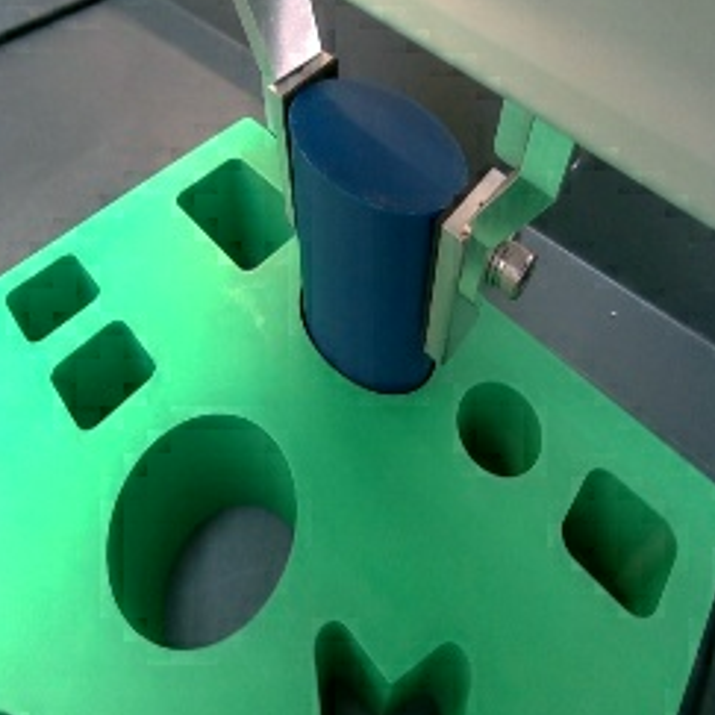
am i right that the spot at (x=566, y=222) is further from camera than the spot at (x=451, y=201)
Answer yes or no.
Yes
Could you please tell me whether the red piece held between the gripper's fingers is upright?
The piece held between the fingers is blue rather than red, and it is roughly upright.
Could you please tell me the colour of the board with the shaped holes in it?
Bright green
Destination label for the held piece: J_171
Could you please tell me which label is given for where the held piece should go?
The held piece should go to the place labelled J_171.
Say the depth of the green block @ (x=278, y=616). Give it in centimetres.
11.5 cm
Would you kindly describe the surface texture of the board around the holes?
Smooth and plain
